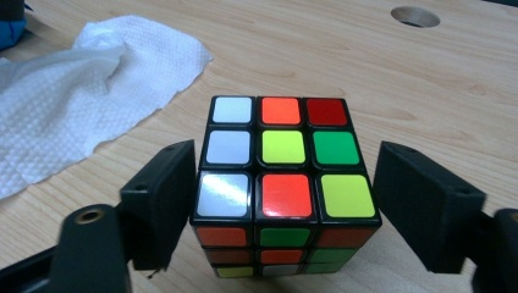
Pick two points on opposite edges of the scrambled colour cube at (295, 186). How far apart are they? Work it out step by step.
Real size ≈ 4.9 cm
Opposite edges: (198, 186), (369, 186)
Apparent size = 369 - 198 = 171 px
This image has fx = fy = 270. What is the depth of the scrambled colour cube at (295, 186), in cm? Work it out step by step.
Depth = focal length × real size / apparent size = 270 × 4.9 / 171 = 7.7 cm
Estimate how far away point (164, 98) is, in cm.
19.2
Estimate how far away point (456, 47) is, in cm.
24.5
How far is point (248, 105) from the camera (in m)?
0.092
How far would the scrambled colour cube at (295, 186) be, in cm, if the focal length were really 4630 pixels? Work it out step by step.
Depth = focal length × real size / apparent size = 4630 × 4.9 / 171 = 132.7 cm
